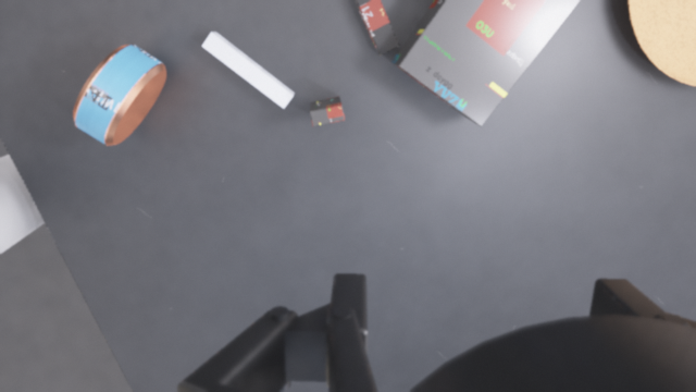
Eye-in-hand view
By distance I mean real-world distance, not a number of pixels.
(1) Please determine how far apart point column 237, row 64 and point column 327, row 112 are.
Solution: ~9.6 cm
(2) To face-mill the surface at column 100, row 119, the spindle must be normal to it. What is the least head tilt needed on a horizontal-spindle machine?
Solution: ~73°
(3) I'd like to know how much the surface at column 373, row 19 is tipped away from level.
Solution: ~1°
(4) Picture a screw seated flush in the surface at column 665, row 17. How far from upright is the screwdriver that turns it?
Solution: ~0°
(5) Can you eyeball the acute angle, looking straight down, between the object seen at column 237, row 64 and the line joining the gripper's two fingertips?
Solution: ~38°
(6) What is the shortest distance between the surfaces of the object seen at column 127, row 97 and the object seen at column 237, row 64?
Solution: ~3.7 cm
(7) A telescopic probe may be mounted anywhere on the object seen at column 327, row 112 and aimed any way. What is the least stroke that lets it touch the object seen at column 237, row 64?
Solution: ~1.8 cm
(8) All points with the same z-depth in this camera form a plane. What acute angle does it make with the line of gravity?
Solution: ~70°
